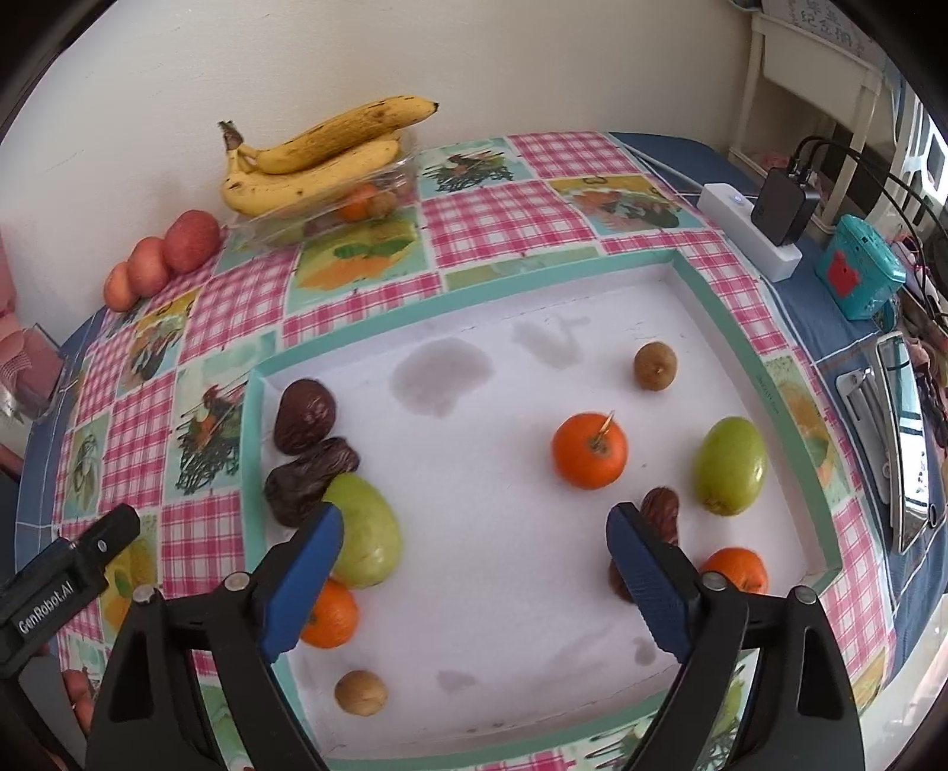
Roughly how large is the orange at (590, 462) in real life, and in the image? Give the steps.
True size ~ 3.4 cm
Edges: (587, 413), (592, 490)
Size in the image = sqrt((592 - 587)**2 + (490 - 413)**2) = 77 px
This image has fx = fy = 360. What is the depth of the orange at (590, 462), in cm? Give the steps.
Depth = focal length * true size / size in the image = 360 * 3.4 / 77 = 15.9 cm
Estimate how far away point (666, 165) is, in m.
0.29
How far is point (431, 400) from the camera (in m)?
0.20
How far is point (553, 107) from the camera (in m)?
0.33
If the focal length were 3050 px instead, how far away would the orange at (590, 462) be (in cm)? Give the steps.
Depth = focal length * true size / size in the image = 3050 * 3.4 / 77 = 134.7 cm
